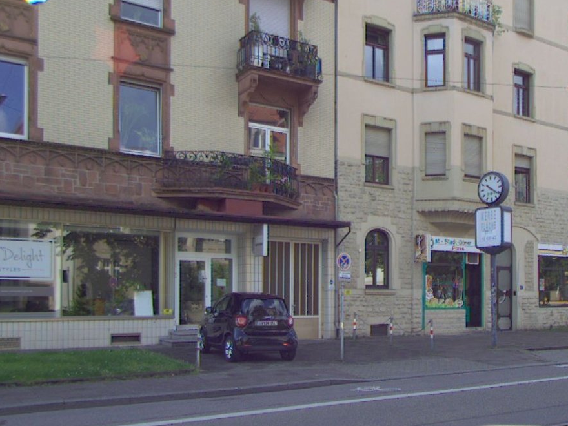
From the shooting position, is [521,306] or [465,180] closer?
[465,180]

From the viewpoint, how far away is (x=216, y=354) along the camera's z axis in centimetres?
1473

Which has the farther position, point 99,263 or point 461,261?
point 461,261

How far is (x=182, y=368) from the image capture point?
12.3 m

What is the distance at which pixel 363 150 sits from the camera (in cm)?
2232

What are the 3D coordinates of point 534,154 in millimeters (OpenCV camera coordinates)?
(10654, -2407, 26627)

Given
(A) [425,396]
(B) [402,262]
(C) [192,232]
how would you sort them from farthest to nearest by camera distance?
(B) [402,262] → (C) [192,232] → (A) [425,396]

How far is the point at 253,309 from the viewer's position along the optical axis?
1458 cm

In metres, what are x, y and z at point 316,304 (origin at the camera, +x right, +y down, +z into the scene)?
(1.10, 2.92, 20.79)

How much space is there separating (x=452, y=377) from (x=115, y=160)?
1065cm

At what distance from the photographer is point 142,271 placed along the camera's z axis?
76.8ft

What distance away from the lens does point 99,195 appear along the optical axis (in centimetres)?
1739

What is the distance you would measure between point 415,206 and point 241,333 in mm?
10660

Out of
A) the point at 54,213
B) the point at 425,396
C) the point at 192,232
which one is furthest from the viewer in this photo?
the point at 192,232

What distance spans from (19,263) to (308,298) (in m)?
8.64

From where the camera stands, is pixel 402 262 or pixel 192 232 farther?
pixel 402 262

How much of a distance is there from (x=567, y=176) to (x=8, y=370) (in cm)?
2442

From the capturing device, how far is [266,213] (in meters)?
18.8

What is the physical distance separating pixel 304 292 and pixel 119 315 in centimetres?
614

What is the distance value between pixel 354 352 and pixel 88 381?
7.03m

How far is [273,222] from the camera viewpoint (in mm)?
19900

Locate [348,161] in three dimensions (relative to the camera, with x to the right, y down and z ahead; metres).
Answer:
(2.21, -1.66, 21.68)

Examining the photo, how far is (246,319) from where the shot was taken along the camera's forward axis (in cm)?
1444
